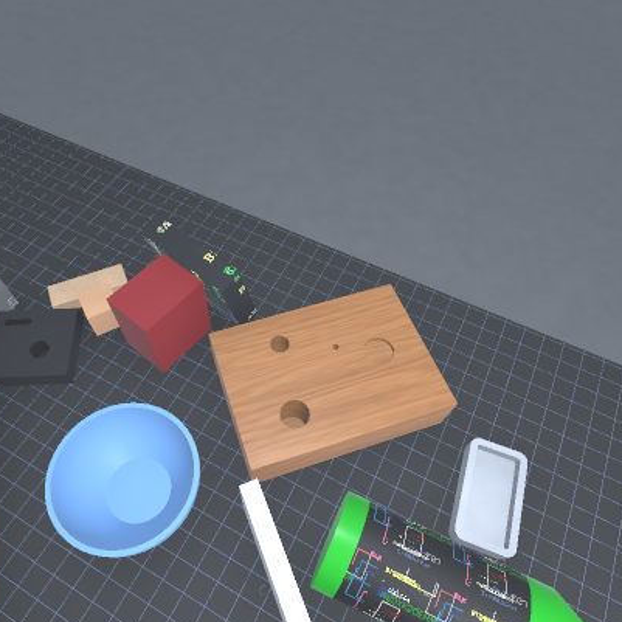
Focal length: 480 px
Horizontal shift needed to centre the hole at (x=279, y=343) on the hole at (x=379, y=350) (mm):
81 mm
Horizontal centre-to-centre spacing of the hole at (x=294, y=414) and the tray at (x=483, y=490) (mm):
158 mm
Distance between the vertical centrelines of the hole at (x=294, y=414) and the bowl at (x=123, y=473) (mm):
130 mm
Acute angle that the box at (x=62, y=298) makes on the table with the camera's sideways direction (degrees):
26 deg
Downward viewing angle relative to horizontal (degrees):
56 deg
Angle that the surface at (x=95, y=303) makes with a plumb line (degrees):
90 deg
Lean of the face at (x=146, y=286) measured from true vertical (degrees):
90 deg
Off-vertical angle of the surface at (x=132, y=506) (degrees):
90 deg
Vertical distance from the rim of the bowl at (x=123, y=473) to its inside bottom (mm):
48 mm
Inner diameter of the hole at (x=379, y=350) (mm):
24 mm
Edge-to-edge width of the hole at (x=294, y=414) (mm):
23 mm
